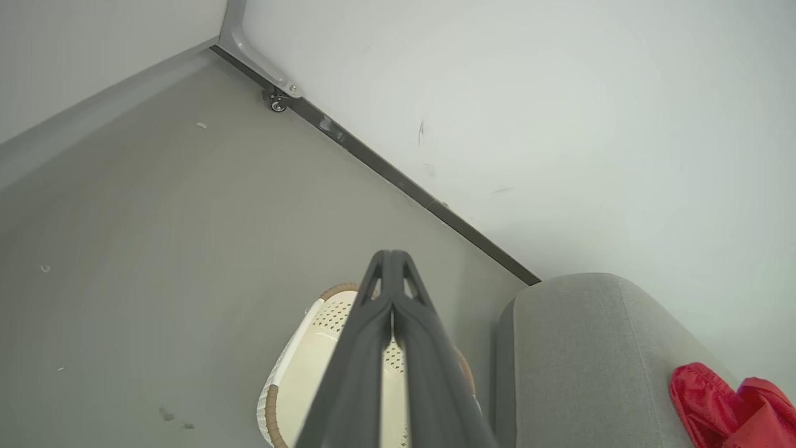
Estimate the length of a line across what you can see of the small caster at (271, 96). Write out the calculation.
True span ≈ 7.0 cm
Endpoints: (262, 91), (287, 107)
Span in pixels = √((287 - 262)² + (107 - 91)²) = 30 px
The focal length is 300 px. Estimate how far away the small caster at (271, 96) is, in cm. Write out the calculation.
Distance = focal length × true span / span in pixels = 300 × 7.0 / 30 = 70.0 cm
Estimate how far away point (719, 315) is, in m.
0.94
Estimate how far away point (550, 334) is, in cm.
62.8
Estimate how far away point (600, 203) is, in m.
0.80
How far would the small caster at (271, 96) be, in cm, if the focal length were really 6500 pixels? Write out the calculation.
Distance = focal length × true span / span in pixels = 6500 × 7.0 / 30 = 1516.7 cm
